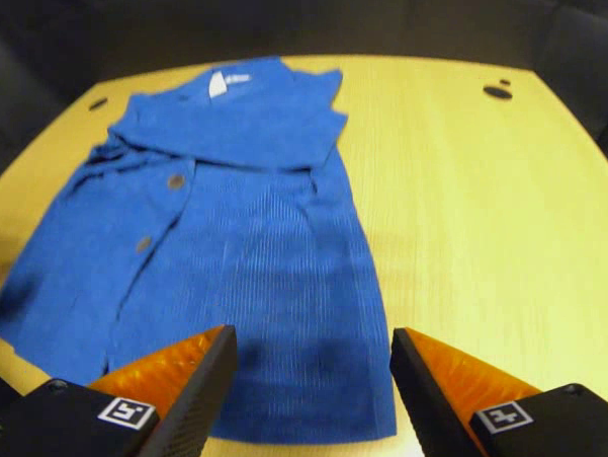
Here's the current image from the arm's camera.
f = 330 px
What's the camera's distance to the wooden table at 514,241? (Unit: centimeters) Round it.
26 cm

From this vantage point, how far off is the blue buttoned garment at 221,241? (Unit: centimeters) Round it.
29 cm

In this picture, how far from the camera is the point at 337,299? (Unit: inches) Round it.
10 in

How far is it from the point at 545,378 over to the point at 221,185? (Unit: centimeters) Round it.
38 cm

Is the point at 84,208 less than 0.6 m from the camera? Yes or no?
Yes

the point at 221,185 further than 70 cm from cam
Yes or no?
No

